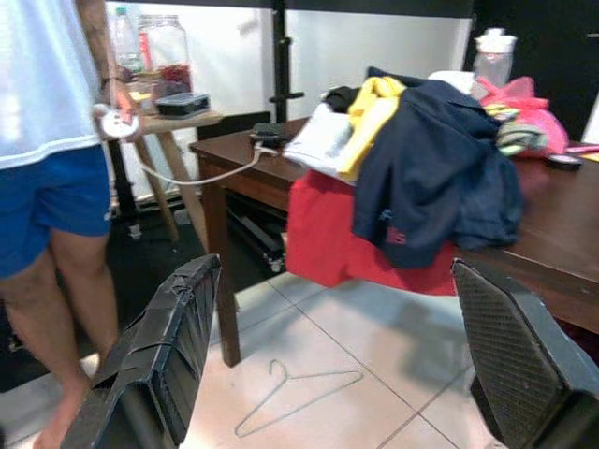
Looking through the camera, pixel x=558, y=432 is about 6.7 centimeters away.
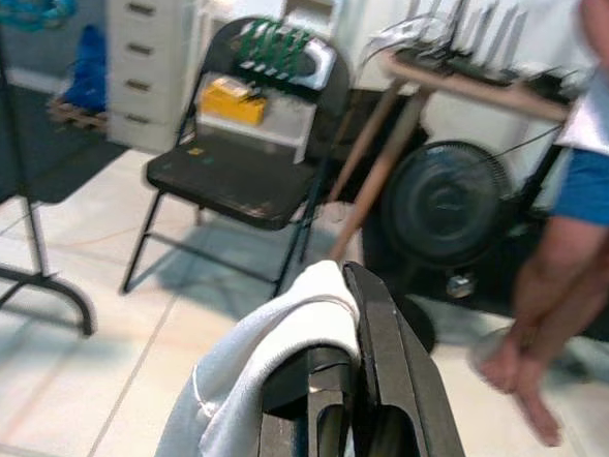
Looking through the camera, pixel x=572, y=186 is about 96.5 centimeters away.
